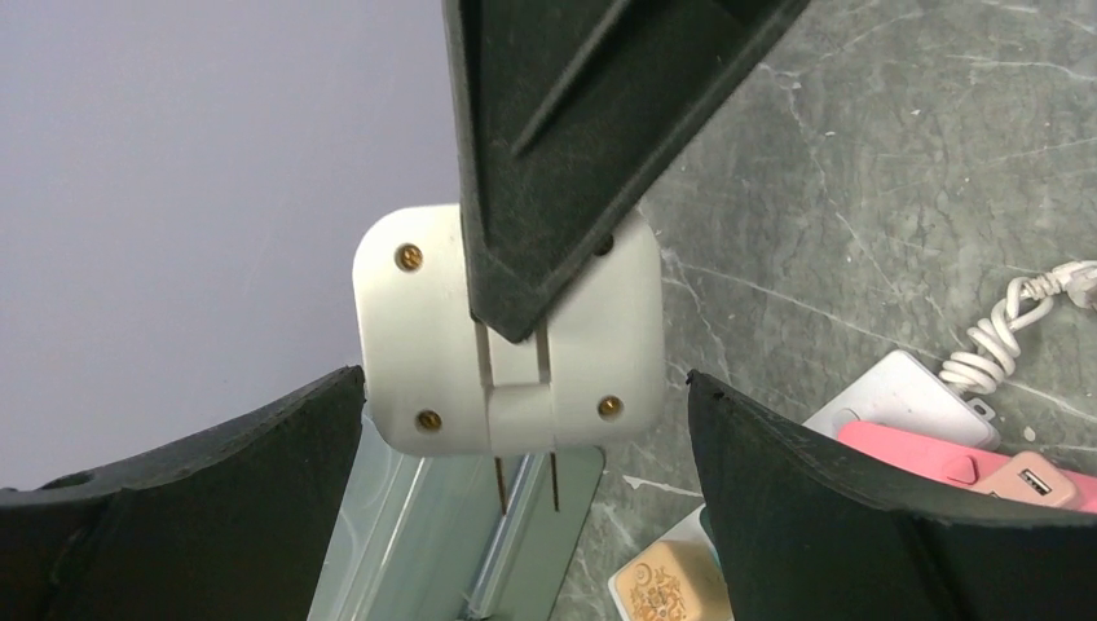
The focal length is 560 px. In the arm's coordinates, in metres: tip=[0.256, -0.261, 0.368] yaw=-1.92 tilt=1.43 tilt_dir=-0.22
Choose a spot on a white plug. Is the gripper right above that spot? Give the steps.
White plug: pixel (474, 393)
Going straight down, the gripper lands at: (524, 379)
Error right in the picture ≈ 0.009 m, after correcting for the viewing angle (in raw pixels, the point is left of the landing spot)
Error up in the picture ≈ -0.014 m
Picture right, in the arm's axes = (cos(yaw), sin(yaw)) = (cos(-1.92), sin(-1.92)) = (-0.342, -0.940)
Picture up, in the arm's axes = (-sin(yaw), cos(yaw)) = (0.940, -0.342)
Move = error right * picture right + error up * picture up = 0.009 * (-0.342, -0.940) + (-0.014) * (0.940, -0.342) = (-0.016, -0.004) m
Goal = tip + move = (0.256, -0.261) + (-0.016, -0.004) = (0.240, -0.265) m
Length of the move = sqrt((-0.016)^2 + (-0.004)^2) = 0.016 m
Lined up (within 0.02 m)? 0.016 < 0.02, so yes
